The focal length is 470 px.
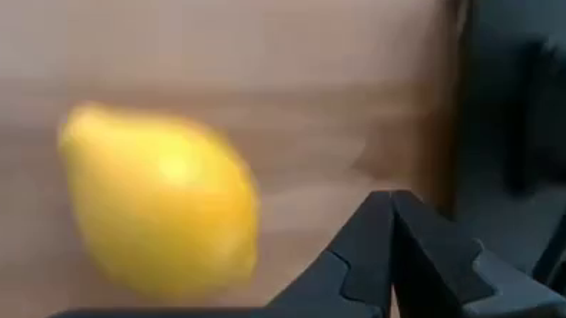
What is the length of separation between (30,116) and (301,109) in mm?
83

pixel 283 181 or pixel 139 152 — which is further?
pixel 283 181

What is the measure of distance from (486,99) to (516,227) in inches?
2.21

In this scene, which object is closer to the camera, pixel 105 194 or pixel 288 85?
pixel 105 194

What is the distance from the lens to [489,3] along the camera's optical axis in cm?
15.9

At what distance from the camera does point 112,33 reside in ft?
0.478

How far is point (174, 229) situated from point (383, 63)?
104 mm

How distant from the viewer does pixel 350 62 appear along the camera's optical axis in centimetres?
17.2

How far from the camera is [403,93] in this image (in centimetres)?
18.3

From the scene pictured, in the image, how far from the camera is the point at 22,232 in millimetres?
149

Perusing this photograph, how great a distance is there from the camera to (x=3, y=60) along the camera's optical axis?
5.47 inches

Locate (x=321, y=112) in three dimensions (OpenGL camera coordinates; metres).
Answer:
(0.015, 0.017, -0.173)

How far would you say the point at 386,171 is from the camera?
187 mm

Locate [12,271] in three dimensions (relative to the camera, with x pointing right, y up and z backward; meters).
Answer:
(-0.078, -0.032, -0.150)

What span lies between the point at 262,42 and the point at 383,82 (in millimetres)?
50

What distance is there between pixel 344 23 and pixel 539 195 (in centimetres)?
10.6

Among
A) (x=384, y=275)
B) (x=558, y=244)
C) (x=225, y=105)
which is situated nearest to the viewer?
(x=384, y=275)

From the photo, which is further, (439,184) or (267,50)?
(439,184)

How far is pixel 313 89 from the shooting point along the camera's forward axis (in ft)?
0.557

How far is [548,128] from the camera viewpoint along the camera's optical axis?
0.479ft

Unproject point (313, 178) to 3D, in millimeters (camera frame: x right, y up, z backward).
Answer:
(12, -7, -177)

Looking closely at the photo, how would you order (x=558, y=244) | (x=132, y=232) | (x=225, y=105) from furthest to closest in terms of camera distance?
(x=558, y=244) > (x=225, y=105) > (x=132, y=232)

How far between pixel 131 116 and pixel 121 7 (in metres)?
0.033
